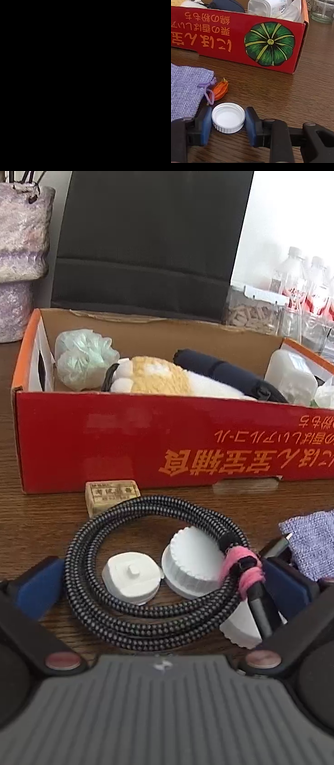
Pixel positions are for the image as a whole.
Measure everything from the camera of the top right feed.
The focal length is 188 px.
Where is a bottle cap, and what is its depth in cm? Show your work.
Location: (228, 117)
Endpoints: (228, 102), (228, 133)
Size in pixels = 133 - 102 = 31 px
Physical size: about 2.6 cm
Depth = focal length * physical size / size in pixels = 188 * 2.6 / 31 = 15.8 cm
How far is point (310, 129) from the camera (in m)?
0.08
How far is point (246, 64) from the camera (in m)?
0.24
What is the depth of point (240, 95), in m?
0.20
